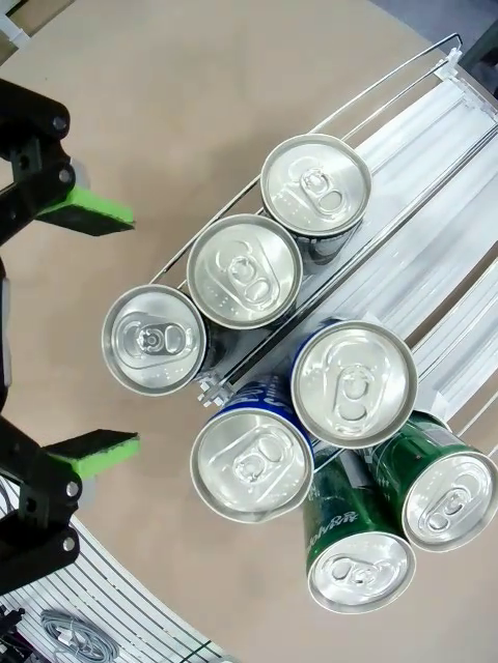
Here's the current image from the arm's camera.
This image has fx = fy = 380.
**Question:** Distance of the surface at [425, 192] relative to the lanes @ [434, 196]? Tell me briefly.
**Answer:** 8 mm or so.

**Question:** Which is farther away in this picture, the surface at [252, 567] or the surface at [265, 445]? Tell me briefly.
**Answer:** It's the surface at [252, 567].

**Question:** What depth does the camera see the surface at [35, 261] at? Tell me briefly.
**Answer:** Estimated at 313 mm.

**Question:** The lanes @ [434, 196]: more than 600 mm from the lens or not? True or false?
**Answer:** False.

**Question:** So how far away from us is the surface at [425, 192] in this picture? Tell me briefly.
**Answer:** Approximately 266 mm.

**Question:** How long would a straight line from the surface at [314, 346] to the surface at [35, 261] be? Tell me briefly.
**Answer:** I'd say 293 mm.

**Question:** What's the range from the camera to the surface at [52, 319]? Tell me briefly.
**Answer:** I'd estimate 311 mm.

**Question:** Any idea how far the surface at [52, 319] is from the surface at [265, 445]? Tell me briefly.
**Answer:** Around 255 mm.

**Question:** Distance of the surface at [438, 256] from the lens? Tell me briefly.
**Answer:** Roughly 265 mm from the viewpoint.

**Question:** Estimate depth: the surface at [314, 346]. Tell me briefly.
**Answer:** Its depth is about 145 mm.

